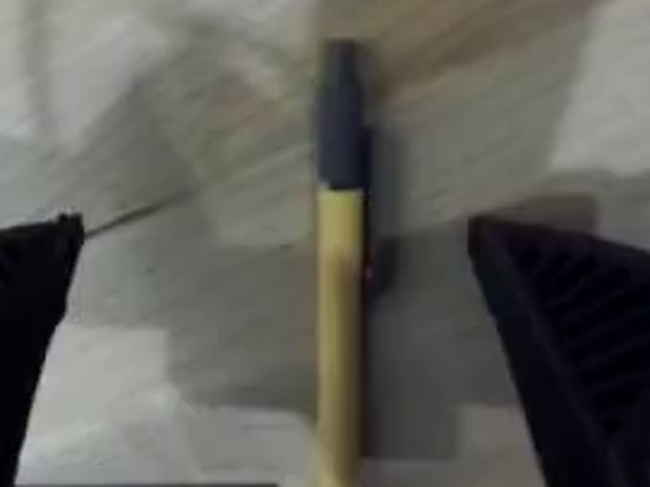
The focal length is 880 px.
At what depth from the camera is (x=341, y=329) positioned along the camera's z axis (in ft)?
0.697

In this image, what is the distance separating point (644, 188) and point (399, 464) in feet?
0.302

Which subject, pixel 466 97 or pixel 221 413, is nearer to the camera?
pixel 466 97

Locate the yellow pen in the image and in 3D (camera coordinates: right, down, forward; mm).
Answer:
(334, 322), at (2, 19, 212)

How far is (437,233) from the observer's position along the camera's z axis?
212 millimetres

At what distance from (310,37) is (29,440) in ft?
0.442

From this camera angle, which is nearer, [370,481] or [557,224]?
[557,224]

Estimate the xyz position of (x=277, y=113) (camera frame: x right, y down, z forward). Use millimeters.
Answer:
(-11, -31, 206)

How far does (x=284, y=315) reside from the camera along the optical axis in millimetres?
223

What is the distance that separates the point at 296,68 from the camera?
7.97 inches

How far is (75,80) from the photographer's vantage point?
20.8 cm

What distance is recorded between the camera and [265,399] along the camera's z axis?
0.758 ft

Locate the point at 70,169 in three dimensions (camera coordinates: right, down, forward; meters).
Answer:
(-0.064, -0.019, 0.216)

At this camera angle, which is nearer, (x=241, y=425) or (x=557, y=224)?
(x=557, y=224)

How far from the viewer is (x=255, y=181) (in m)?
0.212

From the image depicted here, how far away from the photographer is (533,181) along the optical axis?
0.677ft

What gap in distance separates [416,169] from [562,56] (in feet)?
0.135

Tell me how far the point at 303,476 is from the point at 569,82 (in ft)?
0.397
